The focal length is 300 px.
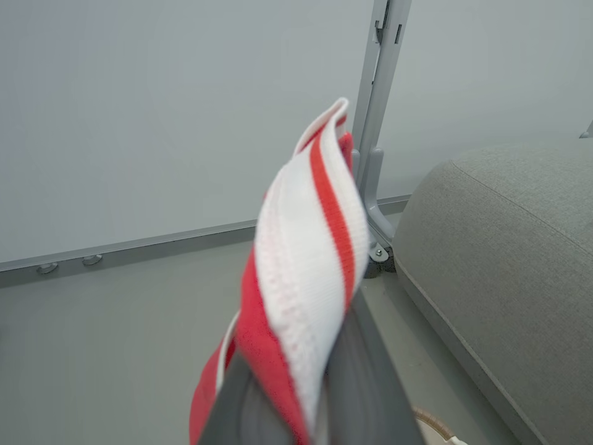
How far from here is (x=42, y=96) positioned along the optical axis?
1.423 feet

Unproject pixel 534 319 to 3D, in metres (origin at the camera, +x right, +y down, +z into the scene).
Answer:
(0.285, 0.116, 0.352)

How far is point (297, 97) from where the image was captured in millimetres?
585

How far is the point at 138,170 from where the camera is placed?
553 mm

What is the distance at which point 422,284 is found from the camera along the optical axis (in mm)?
532

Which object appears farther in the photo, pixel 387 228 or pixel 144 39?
pixel 387 228

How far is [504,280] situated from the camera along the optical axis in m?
0.384

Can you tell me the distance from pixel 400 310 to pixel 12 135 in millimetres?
751

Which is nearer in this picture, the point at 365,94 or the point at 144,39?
the point at 144,39

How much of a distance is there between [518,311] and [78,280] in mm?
782

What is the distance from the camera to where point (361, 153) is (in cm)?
72.3

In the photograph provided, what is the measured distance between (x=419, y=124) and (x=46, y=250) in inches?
33.71

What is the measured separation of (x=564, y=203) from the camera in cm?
36.6

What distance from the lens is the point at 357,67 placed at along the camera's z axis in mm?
595

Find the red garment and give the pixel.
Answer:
[302, 259]

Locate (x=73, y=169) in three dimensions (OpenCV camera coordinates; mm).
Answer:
(-378, -90, 510)

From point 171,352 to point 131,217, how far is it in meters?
0.269

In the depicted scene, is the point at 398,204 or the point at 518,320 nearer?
the point at 518,320
